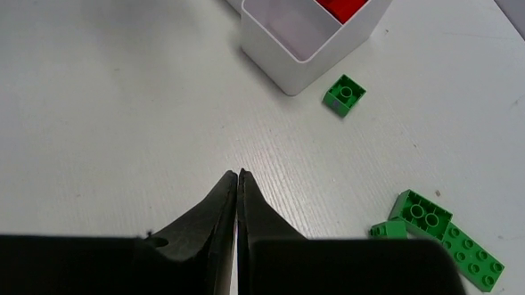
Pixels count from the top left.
Operator: If a detector's box slid from the dark green lego at (x=345, y=93) onto the green brick at (x=478, y=265) by mistake, did it slide left or right?
Robot: right
Operator: After turning the image a quarter turn counterclockwise, would the green brick at (x=478, y=265) sit above or below the dark green lego at (x=345, y=93)?
Robot: above
Operator: Ranked by vertical place in the image, with rank 1 nearest the top edge, which of the dark green lego at (x=345, y=93) or the green brick at (x=478, y=265) has the higher-numbered rank?
Robot: the green brick
